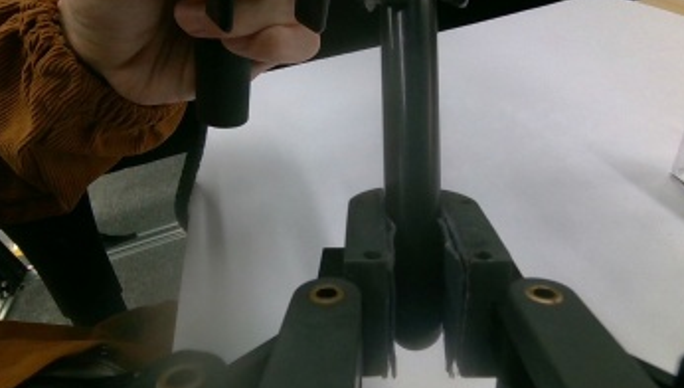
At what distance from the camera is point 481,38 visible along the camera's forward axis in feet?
1.541

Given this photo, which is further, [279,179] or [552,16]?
[552,16]

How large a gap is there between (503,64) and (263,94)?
24.5cm

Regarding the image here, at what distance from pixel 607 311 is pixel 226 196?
0.836ft

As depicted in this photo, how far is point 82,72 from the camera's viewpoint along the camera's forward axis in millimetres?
200

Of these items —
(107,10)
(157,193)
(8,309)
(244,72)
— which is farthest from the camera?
(157,193)

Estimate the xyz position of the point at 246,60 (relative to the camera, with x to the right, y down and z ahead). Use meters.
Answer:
(-0.041, -0.057, 0.188)

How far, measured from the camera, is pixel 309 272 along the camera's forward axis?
0.250 meters

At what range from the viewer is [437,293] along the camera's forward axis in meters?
0.088

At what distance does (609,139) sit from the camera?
28.9cm

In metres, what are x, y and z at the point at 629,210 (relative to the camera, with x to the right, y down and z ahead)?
(0.166, 0.010, 0.236)

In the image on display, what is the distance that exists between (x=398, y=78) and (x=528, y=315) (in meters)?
0.050

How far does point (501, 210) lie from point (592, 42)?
0.270 meters

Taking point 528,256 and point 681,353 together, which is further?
point 528,256

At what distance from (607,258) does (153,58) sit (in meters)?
0.239

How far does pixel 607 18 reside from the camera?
448 mm

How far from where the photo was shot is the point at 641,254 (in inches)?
8.33

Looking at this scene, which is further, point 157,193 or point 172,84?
point 157,193

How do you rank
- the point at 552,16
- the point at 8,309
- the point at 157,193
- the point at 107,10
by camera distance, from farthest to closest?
the point at 157,193 → the point at 8,309 → the point at 552,16 → the point at 107,10

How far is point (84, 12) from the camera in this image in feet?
0.552

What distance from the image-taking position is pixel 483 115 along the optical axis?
346 millimetres

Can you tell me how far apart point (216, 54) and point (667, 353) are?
228 mm

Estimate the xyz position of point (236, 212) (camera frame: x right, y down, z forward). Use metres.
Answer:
(-0.074, 0.013, 0.308)
